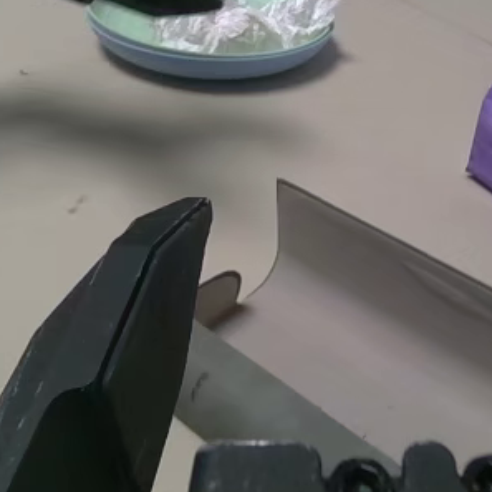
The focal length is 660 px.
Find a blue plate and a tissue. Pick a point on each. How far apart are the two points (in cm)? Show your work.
Blue plate: at (201, 67), depth ≈ 44.0 cm
Tissue: at (290, 22), depth ≈ 48.7 cm
Offset across the image ≈ 7.1 cm
Depth offset = 48.7 − 44.0 = 4.7 cm
Straight-line distance = √(offset across the image² + depth offset²) = √(7.1² + 4.7²) = 8.5 cm
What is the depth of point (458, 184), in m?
0.382
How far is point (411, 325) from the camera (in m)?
0.262
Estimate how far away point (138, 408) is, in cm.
8.7
